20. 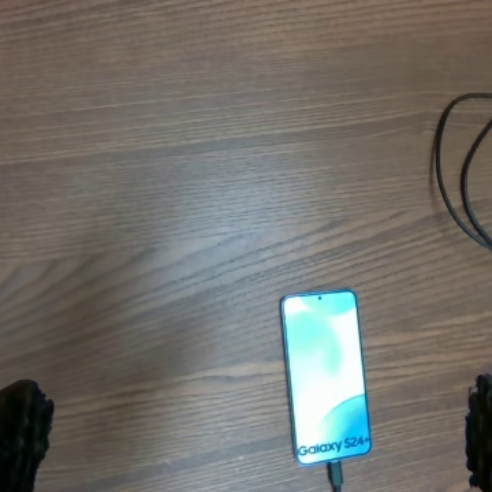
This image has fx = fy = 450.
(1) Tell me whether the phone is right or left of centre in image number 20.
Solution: Right
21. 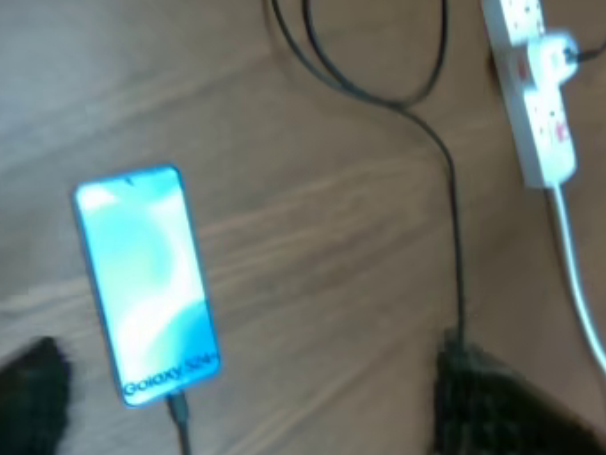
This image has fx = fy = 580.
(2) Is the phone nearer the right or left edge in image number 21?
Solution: Left
